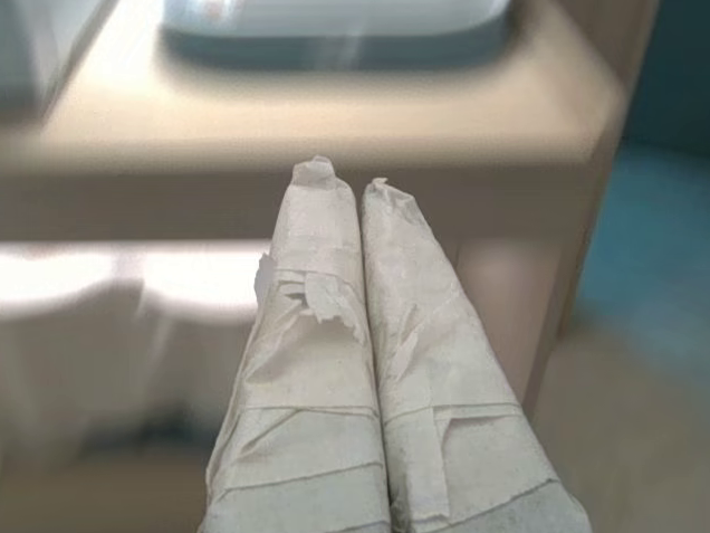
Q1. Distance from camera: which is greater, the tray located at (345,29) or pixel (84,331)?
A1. Pixel (84,331)

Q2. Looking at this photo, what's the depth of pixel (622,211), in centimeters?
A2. ~192.1 cm

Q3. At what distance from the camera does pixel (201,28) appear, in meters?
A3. ~0.620 m

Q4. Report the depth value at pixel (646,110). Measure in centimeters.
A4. ~209.8 cm

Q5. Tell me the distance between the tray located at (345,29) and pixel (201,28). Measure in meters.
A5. ~0.126 m

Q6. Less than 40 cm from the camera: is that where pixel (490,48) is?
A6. No

